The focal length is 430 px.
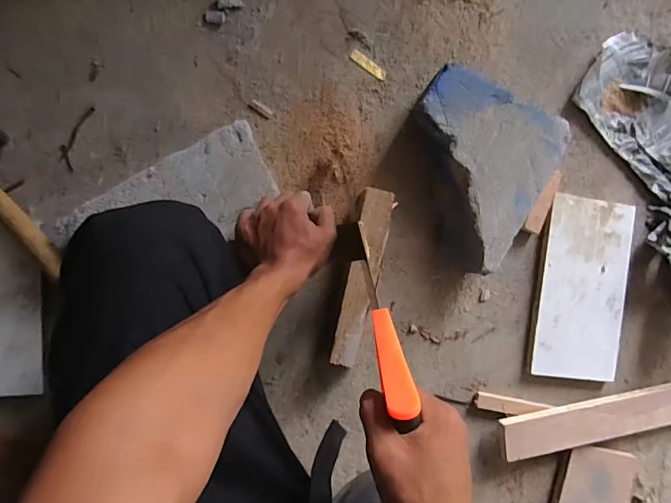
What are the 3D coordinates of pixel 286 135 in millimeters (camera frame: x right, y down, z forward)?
(-68, -163, 605)

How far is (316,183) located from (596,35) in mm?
486

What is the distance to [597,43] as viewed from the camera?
0.638m

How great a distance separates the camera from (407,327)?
624mm

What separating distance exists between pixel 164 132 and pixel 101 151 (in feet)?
0.274

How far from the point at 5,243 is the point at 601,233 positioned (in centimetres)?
81.6

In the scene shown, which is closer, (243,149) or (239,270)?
(239,270)

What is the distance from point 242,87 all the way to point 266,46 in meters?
0.067

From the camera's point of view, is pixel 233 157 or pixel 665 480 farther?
pixel 665 480

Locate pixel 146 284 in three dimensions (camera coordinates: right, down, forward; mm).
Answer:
(-149, 26, 346)

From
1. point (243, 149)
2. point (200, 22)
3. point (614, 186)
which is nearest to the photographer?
point (243, 149)

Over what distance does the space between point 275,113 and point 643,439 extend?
76.0 cm

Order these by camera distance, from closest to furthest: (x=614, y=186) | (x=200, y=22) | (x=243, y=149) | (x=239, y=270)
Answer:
1. (x=239, y=270)
2. (x=243, y=149)
3. (x=200, y=22)
4. (x=614, y=186)

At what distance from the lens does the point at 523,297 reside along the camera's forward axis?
640 mm

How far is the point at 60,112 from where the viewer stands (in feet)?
1.870

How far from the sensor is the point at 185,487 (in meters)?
0.220

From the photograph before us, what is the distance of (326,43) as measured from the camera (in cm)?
60.5

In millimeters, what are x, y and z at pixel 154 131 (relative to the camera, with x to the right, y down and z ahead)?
(-242, -161, 585)

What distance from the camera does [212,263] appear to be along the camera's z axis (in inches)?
15.07

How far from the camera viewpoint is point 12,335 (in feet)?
1.798

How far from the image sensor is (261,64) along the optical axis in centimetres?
59.8

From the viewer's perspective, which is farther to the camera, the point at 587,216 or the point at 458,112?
the point at 587,216

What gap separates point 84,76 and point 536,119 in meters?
0.595
